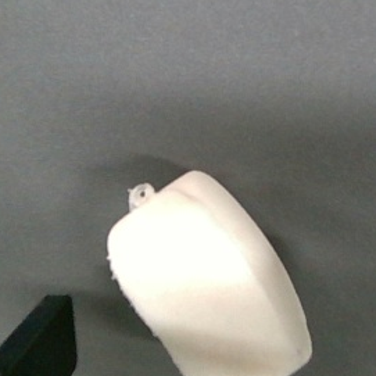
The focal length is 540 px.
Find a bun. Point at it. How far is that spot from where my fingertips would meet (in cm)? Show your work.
Where the fingertips would meet: at (233, 328), depth ≈ 16.4 cm
Bun: at (210, 308), depth ≈ 13.3 cm
Ahead = object depth - fingertip depth = 13.3 - 16.4 = -3.1 cm
Right of the fingertips ≈ -0.4 cm
Down from the fingertips ≈ -1.7 cm
Straight-line distance = √(ahead² + right² + down²) = √((-3.1)² + (-0.4)² + (-1.7)²) = 3.6 cm
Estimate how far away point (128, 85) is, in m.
0.168
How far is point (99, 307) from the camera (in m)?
0.183
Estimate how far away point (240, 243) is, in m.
0.135
